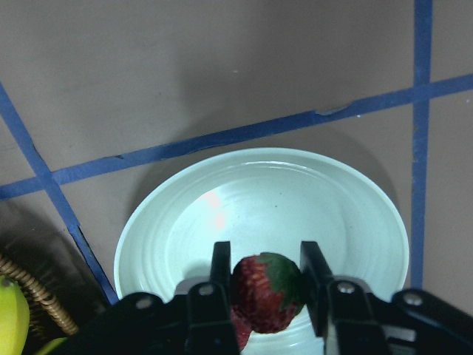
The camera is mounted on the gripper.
In camera coordinates, the plate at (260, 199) has a depth of 0.23 m.
Aligning the fingers with the plate, as seen in the wrist camera, takes a vertical move of 0.01 m up.
